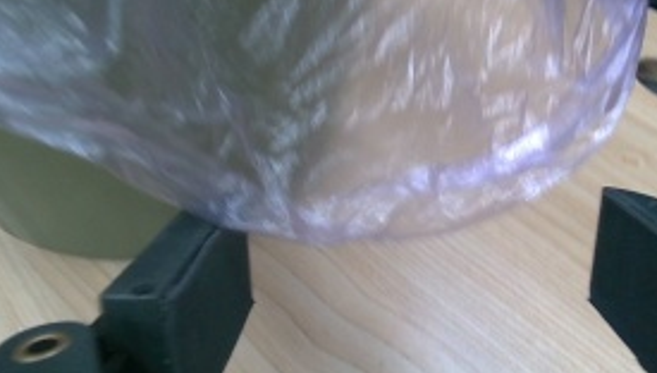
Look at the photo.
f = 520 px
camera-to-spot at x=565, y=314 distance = 19.8cm.
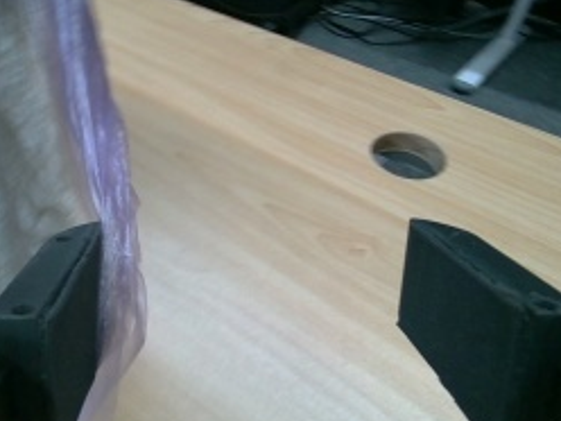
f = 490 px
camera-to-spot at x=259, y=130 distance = 35.8cm.
